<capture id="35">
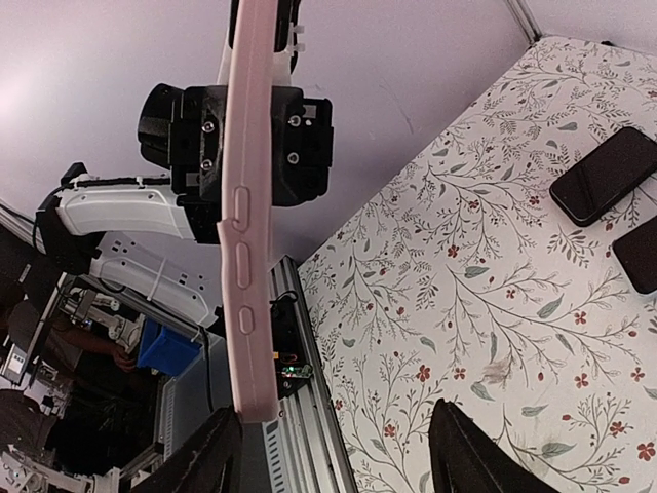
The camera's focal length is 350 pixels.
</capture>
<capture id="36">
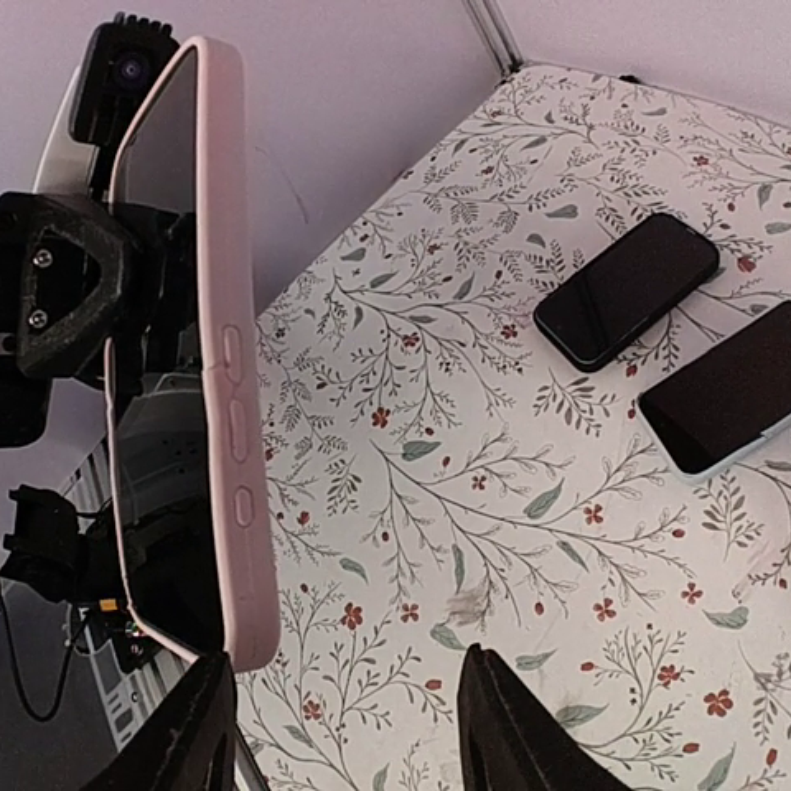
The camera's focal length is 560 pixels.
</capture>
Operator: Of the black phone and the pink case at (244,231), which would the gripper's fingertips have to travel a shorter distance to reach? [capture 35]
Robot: the pink case
